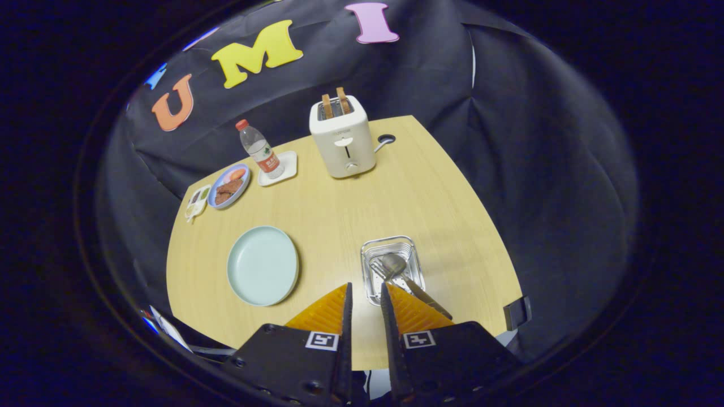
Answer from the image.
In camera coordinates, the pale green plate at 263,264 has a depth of 34.1 cm.
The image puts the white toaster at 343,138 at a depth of 34.3 cm.
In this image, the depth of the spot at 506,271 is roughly 25.4 cm.
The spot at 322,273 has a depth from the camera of 32.3 cm.
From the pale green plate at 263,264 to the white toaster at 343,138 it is 35.8 cm.
